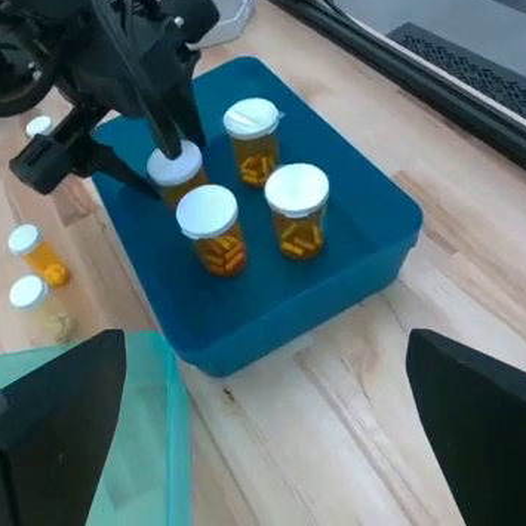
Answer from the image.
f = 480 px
To center the gripper on the blue bin at (359, 267), go left or right?
Right.
If the gripper moves 40cm in the direction it points, is it still short of the blue bin at (359, 267), or not?
No
